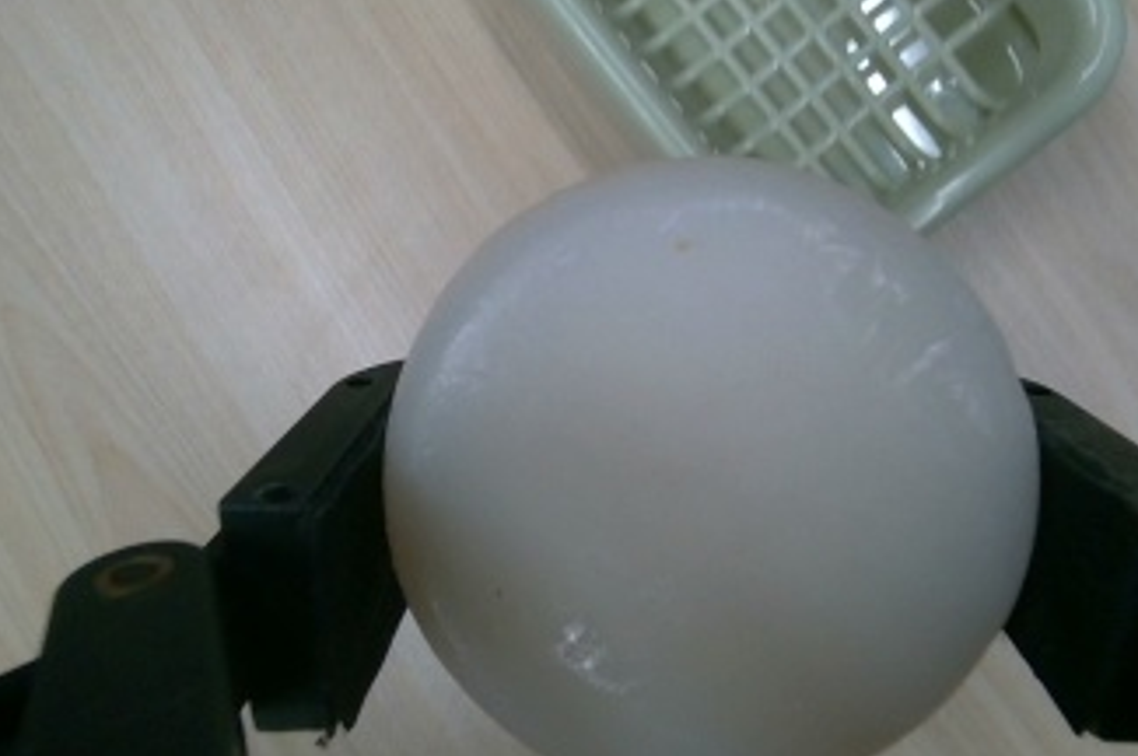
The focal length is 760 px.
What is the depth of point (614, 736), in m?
0.07
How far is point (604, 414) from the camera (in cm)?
6.9
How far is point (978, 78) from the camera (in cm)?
15.7
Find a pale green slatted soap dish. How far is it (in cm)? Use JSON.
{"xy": [884, 57], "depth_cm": 15.9}
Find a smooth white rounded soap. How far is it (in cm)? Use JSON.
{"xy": [716, 446], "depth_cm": 6.9}
